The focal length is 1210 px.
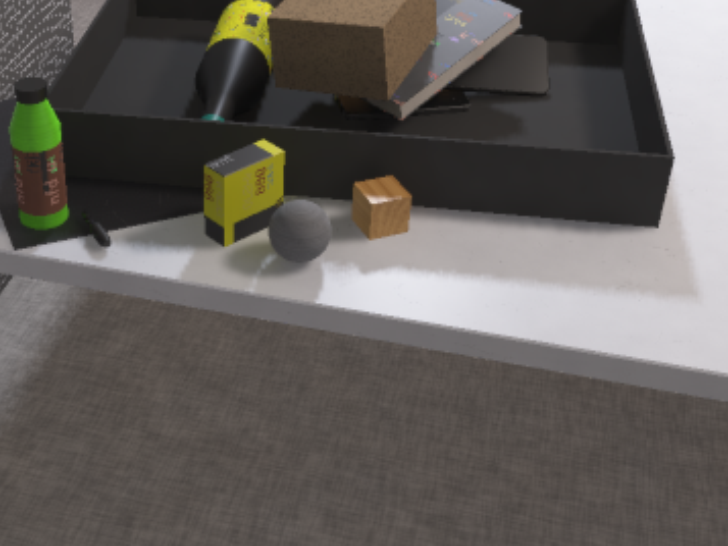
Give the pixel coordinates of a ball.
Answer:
(300,231)

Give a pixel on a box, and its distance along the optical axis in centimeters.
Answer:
(353, 27), 118.9 centimeters

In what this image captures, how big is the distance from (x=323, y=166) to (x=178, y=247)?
0.17 m

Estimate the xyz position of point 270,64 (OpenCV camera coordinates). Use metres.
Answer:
(-0.102, -0.231, 1.327)

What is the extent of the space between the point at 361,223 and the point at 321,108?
23.7 centimetres

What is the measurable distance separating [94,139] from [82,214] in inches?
3.49

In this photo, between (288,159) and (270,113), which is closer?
(288,159)

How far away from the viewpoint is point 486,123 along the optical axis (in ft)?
4.36

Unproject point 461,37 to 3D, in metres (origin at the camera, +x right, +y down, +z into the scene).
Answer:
(0.103, -0.253, 1.324)

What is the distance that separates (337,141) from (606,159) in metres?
0.24

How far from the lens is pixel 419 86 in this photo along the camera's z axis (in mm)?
1277

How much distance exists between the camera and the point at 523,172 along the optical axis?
3.801 feet

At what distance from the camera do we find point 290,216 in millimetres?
1069

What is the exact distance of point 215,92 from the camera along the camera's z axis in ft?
4.08

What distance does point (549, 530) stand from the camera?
1678 mm

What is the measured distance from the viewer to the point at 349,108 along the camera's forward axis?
1.32 metres

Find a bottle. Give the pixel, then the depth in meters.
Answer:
[237,56], 1.271 meters

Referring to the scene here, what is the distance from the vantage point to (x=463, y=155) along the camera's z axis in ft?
3.78
